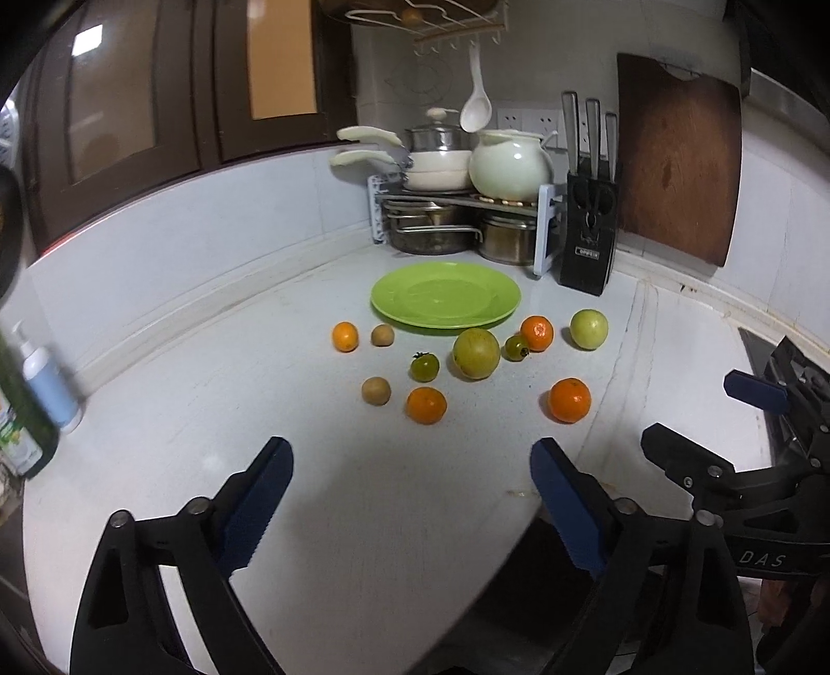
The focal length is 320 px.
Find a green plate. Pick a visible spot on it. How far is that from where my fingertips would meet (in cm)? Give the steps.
Where the fingertips would meet: at (411, 436), depth ≈ 13.1 cm
Green plate: at (447, 296), depth ≈ 47.4 cm
Forward = object depth - fingertip depth = 47.4 - 13.1 = 34.3 cm
Right of the fingertips ≈ 5.5 cm
Down from the fingertips ≈ -11.9 cm
Straight-line distance = √(forward² + right² + down²) = √(34.3² + 5.5² + (-11.9)²) = 36.7 cm
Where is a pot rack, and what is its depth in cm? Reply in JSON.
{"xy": [384, 186], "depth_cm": 65.0}
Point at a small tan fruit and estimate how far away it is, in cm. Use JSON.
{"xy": [382, 336], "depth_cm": 37.5}
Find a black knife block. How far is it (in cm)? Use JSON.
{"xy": [592, 200], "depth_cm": 38.7}
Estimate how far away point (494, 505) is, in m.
0.21
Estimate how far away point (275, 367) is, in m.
0.36
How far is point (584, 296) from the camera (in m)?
0.47
